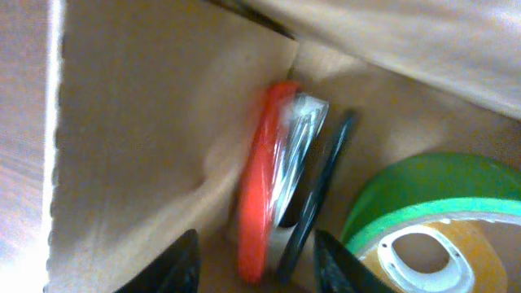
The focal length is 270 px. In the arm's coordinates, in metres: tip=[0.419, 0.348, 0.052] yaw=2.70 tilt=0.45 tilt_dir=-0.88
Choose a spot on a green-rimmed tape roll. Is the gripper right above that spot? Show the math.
Green-rimmed tape roll: pixel (458, 185)
Spot straight below the gripper: (299, 188)
Error right in the picture ≈ 0.060 m
Error up in the picture ≈ 0.025 m
Picture right, in the arm's axes = (cos(yaw), sin(yaw)) = (cos(2.70), sin(2.70)) = (-0.904, 0.427)
Picture up, in the arm's axes = (-sin(yaw), cos(yaw)) = (-0.427, -0.904)
Move = error right × picture right + error up × picture up = 0.060 × (-0.904, 0.427) + 0.025 × (-0.427, -0.904) = (-0.065, 0.003) m
Target = tip + move = (0.419, 0.348) + (-0.065, 0.003) = (0.354, 0.351) m
Distance to move = √((-0.065)² + 0.003²) = 0.065 m
Lined up (within 0.02 m)? 0.065 ≥ 0.02, so no
